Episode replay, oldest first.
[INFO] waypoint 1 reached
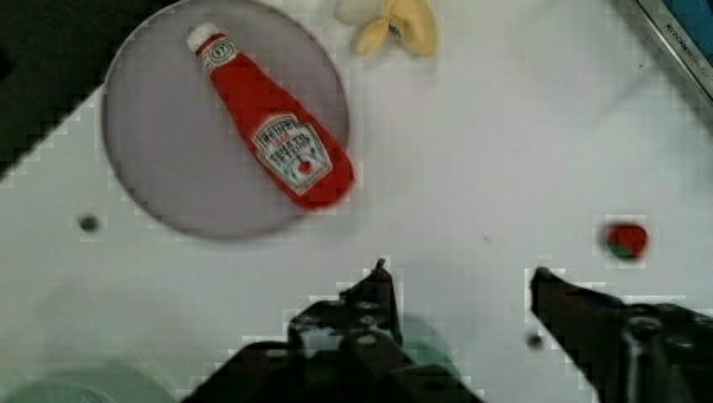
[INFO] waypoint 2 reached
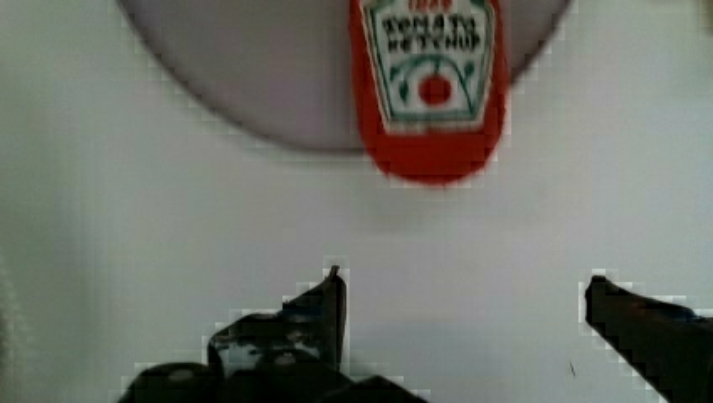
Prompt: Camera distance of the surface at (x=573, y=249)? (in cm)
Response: approximately 26.6 centimetres

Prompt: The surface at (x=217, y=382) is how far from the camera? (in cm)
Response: approximately 9.8 centimetres

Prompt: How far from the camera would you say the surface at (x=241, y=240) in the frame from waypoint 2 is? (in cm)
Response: approximately 26.5 centimetres

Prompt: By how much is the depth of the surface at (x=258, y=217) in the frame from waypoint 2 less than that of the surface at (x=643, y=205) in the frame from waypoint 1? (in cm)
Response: 26.5 centimetres

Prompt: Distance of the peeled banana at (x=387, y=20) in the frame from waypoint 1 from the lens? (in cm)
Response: approximately 48.9 centimetres

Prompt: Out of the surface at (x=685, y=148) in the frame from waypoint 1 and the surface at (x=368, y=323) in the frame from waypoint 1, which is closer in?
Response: the surface at (x=368, y=323) in the frame from waypoint 1

